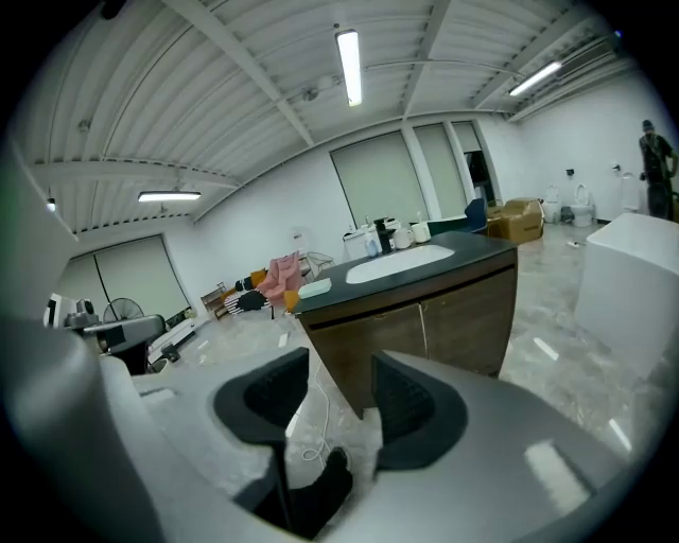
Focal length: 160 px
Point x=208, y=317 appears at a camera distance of 3.3 m.
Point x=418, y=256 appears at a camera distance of 0.6 m.
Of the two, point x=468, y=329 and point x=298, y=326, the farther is point x=298, y=326.
